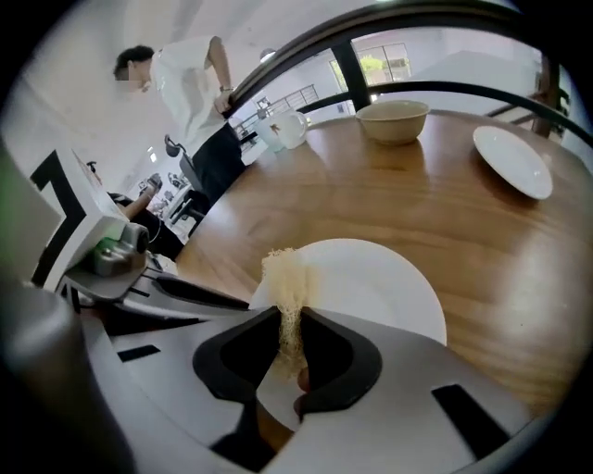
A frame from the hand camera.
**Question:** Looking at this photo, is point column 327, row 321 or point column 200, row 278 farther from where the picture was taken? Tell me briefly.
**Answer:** My answer is point column 200, row 278.

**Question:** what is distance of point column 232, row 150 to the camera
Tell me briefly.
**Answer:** Point column 232, row 150 sits about 0.645 m away.

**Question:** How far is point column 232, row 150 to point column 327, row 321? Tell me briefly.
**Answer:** Around 0.852 m.

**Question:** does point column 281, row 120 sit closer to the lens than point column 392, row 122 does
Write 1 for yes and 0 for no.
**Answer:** 0

